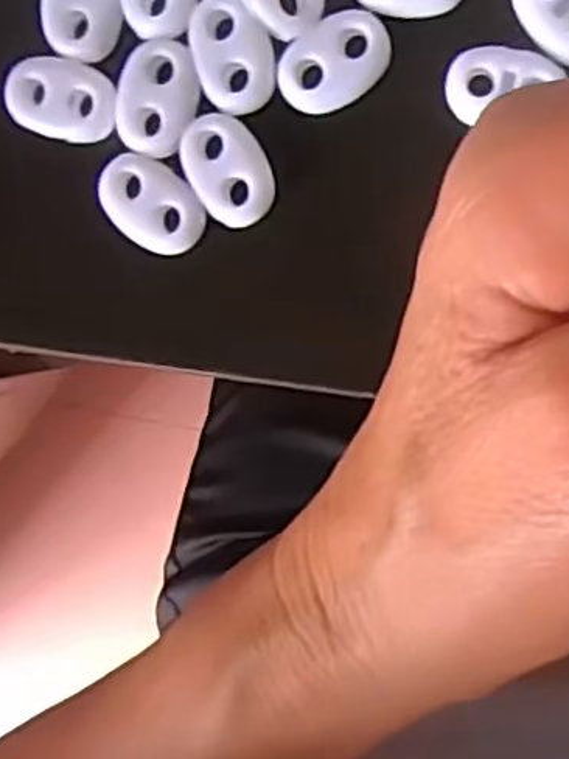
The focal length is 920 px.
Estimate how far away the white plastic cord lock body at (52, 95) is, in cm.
18.1
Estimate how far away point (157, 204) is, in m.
0.181
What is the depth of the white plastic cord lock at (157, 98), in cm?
17.9
